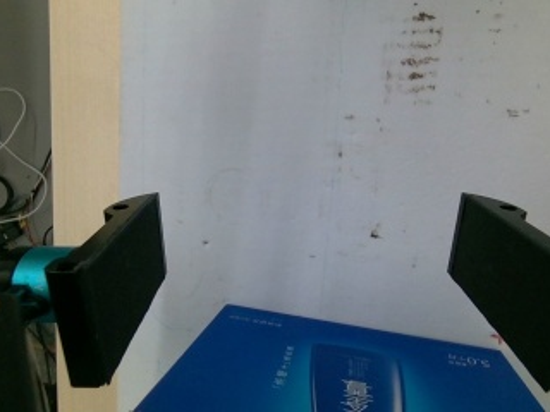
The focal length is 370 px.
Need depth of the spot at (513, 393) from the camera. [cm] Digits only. 26.0
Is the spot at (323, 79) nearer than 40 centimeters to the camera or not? yes
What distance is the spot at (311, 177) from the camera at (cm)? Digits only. 32.7
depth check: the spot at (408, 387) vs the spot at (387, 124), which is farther spot at (387, 124)
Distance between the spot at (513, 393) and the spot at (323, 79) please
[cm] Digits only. 27.6
